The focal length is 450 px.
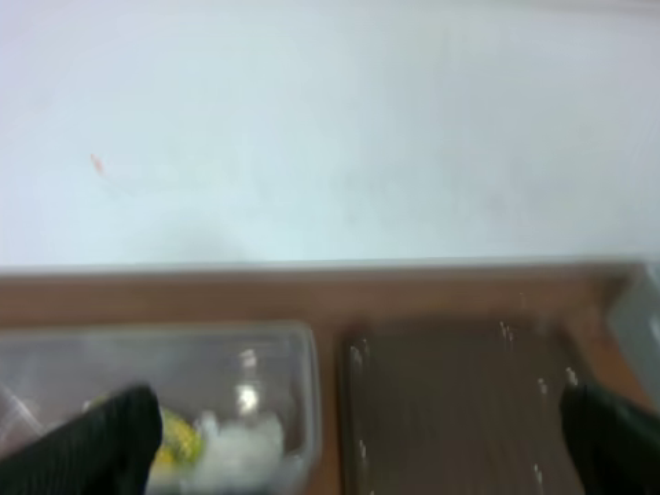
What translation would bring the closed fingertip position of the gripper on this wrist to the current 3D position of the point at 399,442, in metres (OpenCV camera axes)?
(0.067, 0.168, 0.363)

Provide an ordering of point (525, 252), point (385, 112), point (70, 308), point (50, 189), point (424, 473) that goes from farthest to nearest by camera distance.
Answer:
point (525, 252), point (70, 308), point (50, 189), point (385, 112), point (424, 473)

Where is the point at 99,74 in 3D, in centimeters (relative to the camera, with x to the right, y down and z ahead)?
(-22.3, -16.8, 44.6)

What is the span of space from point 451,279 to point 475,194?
14.4cm

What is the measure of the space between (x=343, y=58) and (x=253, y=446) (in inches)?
15.00

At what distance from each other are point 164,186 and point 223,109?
0.122 meters

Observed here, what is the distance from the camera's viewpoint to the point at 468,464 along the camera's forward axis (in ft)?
1.450

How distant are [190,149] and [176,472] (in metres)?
0.321

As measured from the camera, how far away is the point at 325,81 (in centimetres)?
46.0

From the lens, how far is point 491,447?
0.456 metres

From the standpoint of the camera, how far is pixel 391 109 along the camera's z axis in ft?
1.581

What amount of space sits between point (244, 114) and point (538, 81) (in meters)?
0.319

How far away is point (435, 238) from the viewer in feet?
1.981

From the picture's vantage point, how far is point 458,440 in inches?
18.11

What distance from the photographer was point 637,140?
0.522m

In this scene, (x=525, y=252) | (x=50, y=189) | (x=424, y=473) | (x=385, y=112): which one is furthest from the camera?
(x=525, y=252)

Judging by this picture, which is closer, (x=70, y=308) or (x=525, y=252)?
(x=70, y=308)

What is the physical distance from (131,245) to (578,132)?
568 mm

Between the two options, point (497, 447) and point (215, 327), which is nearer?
point (497, 447)

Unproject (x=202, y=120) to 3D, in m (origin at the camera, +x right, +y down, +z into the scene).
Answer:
(-0.133, -0.134, 0.481)

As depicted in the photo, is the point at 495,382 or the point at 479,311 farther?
the point at 479,311

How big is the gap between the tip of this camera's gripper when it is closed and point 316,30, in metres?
0.413

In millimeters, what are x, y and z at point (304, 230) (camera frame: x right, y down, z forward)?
(-32, -22, 583)

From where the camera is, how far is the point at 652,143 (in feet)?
1.722

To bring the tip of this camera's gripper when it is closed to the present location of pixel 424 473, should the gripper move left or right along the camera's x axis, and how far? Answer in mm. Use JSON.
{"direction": "right", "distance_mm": 88}

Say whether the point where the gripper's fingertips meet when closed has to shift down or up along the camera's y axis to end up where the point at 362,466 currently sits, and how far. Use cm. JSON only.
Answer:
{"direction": "down", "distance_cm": 18.2}

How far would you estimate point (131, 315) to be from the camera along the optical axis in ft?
1.861
